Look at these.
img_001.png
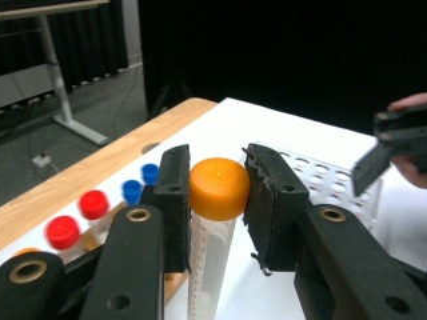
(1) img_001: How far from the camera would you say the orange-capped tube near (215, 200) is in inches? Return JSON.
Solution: {"value_in": 3.4}
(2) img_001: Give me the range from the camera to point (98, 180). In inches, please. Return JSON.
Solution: {"value_in": 17.7}
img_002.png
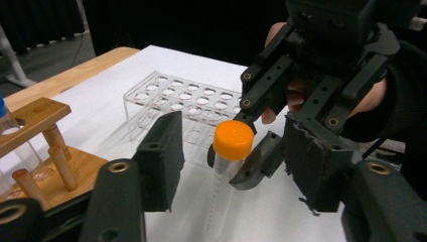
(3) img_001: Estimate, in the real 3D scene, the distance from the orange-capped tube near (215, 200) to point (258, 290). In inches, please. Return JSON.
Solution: {"value_in": 9.7}
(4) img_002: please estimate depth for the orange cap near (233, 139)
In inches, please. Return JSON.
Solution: {"value_in": 4.4}
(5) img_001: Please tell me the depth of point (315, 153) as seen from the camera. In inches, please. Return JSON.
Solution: {"value_in": 20.1}
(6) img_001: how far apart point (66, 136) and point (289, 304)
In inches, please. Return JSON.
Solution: {"value_in": 65.5}
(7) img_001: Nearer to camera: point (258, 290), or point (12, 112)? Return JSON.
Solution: {"value": "point (258, 290)"}
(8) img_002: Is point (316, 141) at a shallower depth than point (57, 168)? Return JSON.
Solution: {"value": true}
